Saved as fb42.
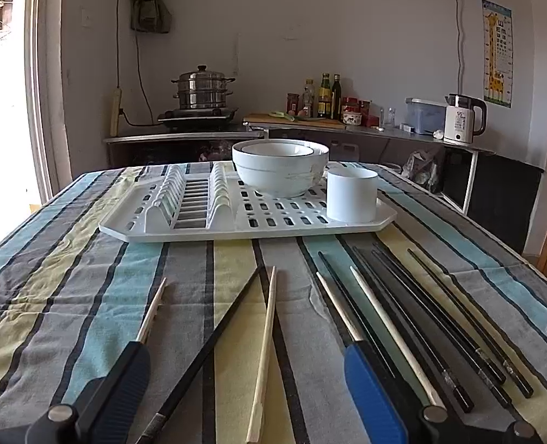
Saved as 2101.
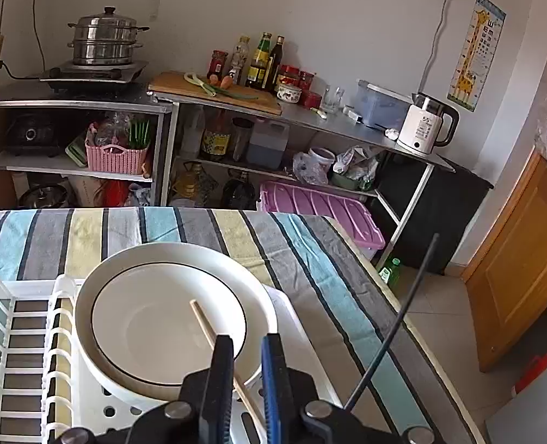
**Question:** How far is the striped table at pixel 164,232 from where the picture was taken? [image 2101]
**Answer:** I'd estimate 42.2 cm.

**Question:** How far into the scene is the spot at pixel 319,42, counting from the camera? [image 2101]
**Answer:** 135.0 cm or so.

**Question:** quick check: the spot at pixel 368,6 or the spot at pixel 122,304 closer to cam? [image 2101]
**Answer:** The spot at pixel 122,304 sits closer.

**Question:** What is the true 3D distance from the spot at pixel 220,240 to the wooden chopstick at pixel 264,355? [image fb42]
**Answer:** 19.6 cm

